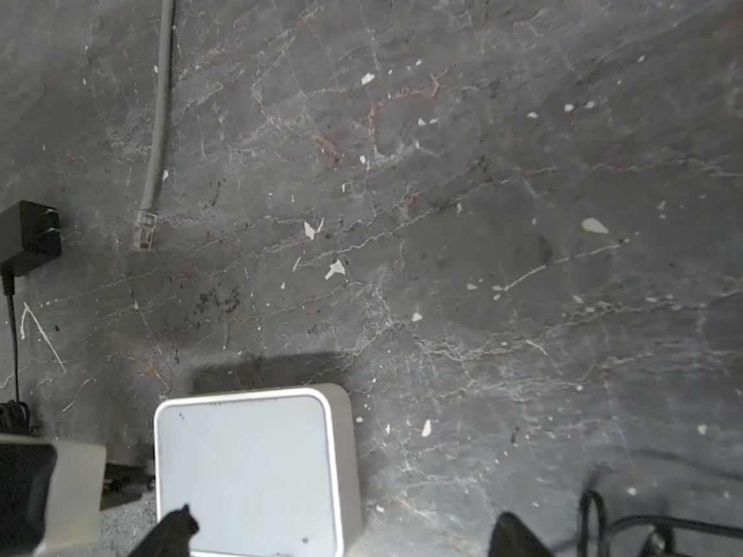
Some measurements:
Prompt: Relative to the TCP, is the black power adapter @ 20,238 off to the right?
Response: no

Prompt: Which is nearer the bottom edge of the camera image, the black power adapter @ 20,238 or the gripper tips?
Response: The gripper tips are closer to the bottom edge than the black power adapter @ 20,238.

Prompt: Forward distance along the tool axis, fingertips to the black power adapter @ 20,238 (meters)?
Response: Close to 0.218 meters.

